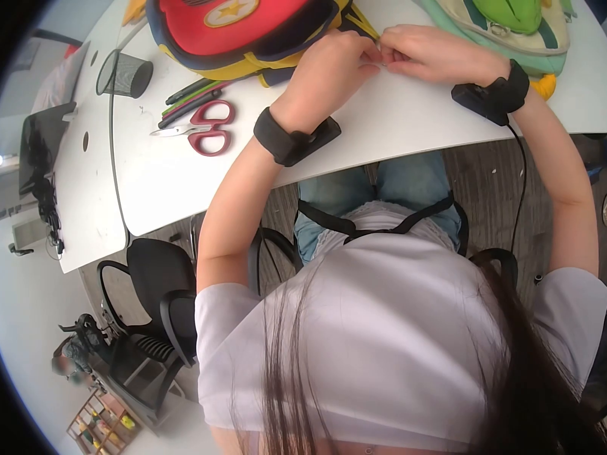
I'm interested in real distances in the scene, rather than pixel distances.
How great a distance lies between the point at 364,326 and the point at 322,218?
267 millimetres

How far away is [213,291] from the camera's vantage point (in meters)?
0.23

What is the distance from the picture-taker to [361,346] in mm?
143

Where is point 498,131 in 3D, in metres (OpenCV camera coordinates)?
(0.237, -0.122, 0.195)

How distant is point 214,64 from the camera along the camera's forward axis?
0.19 m

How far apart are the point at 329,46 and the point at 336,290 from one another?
21.3 cm

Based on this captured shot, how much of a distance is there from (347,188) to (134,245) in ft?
3.16

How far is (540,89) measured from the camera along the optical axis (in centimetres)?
12.8

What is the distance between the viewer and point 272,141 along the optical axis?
18.0 centimetres

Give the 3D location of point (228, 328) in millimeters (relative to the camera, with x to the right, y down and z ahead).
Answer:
(-77, 99, 209)

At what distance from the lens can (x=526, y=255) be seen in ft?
2.43

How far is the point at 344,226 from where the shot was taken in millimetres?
346

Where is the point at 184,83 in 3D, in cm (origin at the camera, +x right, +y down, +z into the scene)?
(-21.1, -23.7, 30.3)

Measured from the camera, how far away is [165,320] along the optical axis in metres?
0.60

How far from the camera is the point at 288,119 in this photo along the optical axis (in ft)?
0.57
